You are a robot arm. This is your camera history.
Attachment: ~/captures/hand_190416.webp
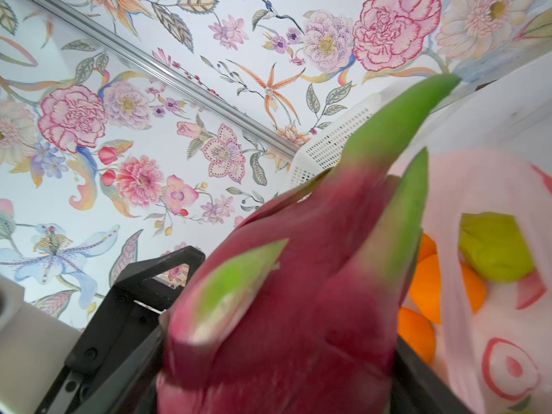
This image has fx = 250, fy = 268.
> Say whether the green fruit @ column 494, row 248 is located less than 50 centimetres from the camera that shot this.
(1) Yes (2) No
1
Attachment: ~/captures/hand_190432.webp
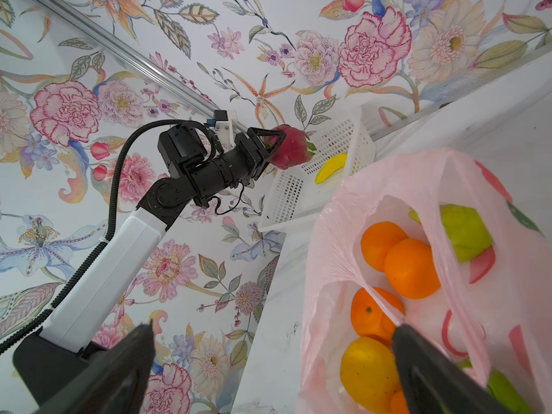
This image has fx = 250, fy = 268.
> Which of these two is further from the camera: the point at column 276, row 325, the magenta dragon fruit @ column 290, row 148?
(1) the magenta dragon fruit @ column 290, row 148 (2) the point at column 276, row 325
2
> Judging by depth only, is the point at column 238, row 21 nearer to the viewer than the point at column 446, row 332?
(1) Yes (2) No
2
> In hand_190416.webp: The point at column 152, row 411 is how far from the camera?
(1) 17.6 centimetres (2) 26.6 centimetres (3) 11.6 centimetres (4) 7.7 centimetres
4
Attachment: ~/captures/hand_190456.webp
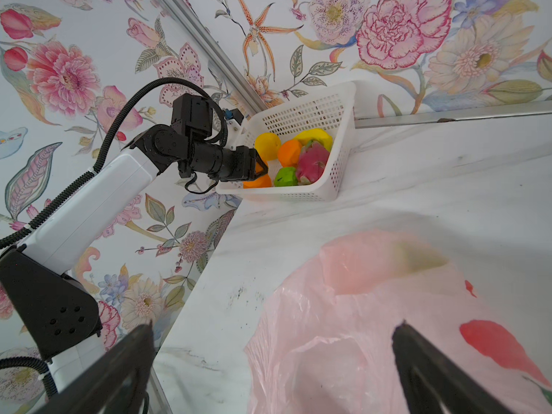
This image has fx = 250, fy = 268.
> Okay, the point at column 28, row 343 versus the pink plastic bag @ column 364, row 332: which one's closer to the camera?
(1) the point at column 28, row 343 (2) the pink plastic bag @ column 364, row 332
2
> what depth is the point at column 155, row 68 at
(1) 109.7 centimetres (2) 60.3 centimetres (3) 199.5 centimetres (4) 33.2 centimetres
2
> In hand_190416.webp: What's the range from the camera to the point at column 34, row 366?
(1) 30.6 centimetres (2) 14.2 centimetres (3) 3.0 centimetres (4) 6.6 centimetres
2
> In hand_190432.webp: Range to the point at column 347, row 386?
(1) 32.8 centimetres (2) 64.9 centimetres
1
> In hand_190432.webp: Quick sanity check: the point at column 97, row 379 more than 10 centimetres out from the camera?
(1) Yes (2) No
2
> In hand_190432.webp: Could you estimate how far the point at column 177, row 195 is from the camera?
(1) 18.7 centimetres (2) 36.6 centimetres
2
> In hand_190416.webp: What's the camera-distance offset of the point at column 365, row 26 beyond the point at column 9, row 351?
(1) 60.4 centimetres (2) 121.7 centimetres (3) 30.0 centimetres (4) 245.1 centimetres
3
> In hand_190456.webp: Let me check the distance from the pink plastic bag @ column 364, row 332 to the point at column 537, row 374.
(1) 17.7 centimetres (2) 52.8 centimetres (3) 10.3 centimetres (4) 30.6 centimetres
3
